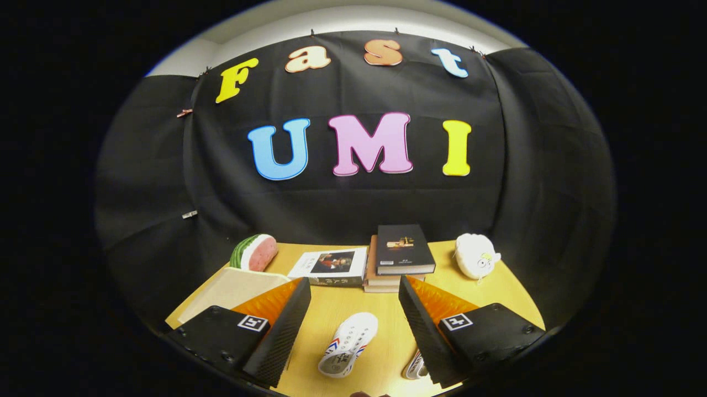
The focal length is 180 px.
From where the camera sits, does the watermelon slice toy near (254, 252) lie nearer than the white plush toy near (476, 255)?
nope
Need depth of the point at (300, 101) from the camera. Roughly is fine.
68 centimeters
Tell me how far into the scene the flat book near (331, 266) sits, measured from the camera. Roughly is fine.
57 centimeters
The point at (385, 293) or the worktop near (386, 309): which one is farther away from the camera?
the point at (385, 293)
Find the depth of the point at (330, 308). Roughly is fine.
44 centimeters
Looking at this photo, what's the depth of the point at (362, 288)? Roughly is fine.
52 centimeters
